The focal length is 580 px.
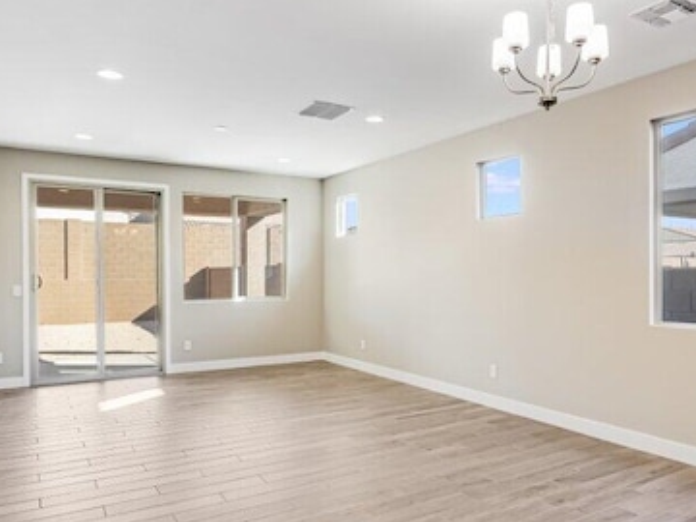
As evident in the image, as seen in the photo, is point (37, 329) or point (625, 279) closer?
point (625, 279)

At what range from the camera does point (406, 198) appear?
6570 millimetres

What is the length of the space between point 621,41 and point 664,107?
0.76 metres

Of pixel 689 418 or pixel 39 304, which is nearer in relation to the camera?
pixel 689 418

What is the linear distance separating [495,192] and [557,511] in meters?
3.19

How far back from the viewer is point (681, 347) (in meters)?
3.75

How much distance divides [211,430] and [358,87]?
295 cm

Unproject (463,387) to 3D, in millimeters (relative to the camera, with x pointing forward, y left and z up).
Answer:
(5692, -1164, -1273)

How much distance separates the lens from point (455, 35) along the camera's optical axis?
3.43m

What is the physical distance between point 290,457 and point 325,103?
280cm

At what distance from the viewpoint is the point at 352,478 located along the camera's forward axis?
3564mm

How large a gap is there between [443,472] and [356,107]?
3.00 m

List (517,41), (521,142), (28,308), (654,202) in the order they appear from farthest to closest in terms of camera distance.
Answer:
1. (28,308)
2. (521,142)
3. (654,202)
4. (517,41)

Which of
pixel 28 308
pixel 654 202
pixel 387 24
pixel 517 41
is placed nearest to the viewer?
pixel 517 41

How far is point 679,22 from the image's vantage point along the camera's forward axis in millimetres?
3152

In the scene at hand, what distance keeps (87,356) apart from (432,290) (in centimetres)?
423

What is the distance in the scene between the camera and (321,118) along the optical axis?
5255 millimetres

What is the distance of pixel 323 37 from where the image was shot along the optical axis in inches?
137

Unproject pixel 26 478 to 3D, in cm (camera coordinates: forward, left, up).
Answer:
(367, 199, -136)

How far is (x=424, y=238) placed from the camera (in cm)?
629

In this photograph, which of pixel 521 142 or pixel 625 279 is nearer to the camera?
pixel 625 279

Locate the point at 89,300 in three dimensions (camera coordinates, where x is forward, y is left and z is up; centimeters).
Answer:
(707, 307, -48)

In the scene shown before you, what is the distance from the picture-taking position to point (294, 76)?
4149mm
